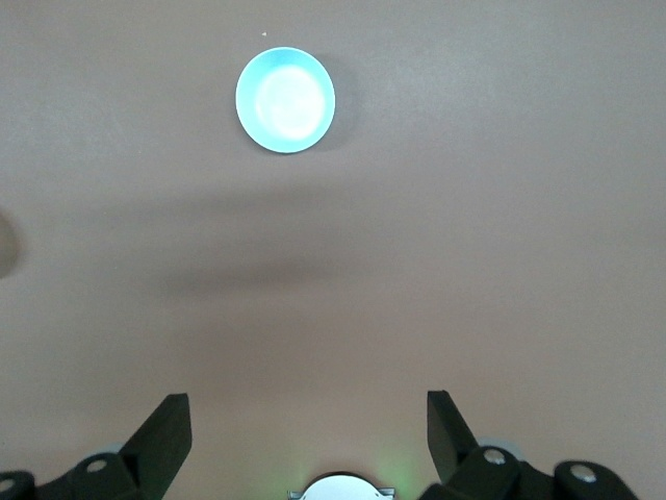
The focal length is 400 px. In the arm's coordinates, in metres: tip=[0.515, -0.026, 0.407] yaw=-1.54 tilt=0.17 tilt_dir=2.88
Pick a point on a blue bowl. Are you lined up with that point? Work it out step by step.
Blue bowl: pixel (285, 100)
Spot straight below the gripper: (338, 214)
Error right in the image ~ -0.067 m
Error up in the image ~ 0.149 m
Image right, in the arm's axes = (cos(yaw), sin(yaw)) = (cos(-1.54), sin(-1.54)) = (0.031, -1.000)
Image up, in the arm's axes = (-sin(yaw), cos(yaw)) = (1.000, 0.031)
Move = error right * image right + error up * image up = -0.067 * (0.031, -1.000) + 0.149 * (1.000, 0.031) = (0.147, 0.072) m
Goal = tip + move = (0.515, -0.026) + (0.147, 0.072) = (0.662, 0.046) m
Length of the move = sqrt(0.147**2 + 0.072**2) = 0.164 m
Lined up (within 0.02 m)? 0.164 >= 0.02, so no
